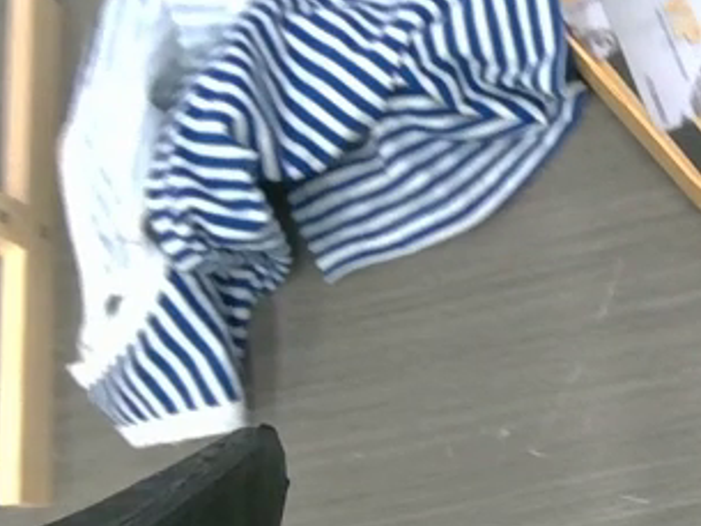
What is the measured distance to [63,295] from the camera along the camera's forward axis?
1.788ft

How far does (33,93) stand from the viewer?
22.17 inches

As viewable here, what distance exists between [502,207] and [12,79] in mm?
265

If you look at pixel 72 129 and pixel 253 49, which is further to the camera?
pixel 72 129

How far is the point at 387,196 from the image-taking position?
47.7 cm

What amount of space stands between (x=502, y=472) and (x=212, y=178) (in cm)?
17.5

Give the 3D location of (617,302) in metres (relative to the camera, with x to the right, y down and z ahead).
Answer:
(0.121, 0.017, 0.440)

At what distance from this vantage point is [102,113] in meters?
0.505

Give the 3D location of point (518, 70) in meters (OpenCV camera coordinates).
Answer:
(0.076, -0.087, 0.451)

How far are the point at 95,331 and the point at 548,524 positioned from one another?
21.9 centimetres

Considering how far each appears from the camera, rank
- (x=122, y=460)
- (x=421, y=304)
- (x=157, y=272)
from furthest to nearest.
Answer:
(x=122, y=460), (x=421, y=304), (x=157, y=272)

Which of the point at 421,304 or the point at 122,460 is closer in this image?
the point at 421,304

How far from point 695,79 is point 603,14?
56 mm

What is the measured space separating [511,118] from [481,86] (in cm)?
2.4

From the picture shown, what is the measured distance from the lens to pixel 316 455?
1.556 ft

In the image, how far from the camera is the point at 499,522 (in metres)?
0.432

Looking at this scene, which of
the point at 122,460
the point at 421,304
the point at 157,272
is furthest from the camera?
the point at 122,460

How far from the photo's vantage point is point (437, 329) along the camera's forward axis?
1.538 feet

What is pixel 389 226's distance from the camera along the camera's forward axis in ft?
1.576

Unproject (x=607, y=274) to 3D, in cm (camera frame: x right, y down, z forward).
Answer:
(11.8, 0.5, 44.5)

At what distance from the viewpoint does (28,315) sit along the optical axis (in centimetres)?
53.1

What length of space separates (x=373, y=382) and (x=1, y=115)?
265 mm
